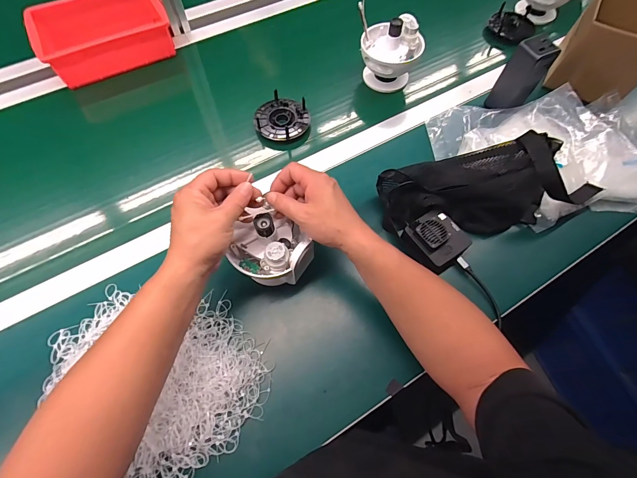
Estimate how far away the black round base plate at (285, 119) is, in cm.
61.1
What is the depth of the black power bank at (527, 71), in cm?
56.2
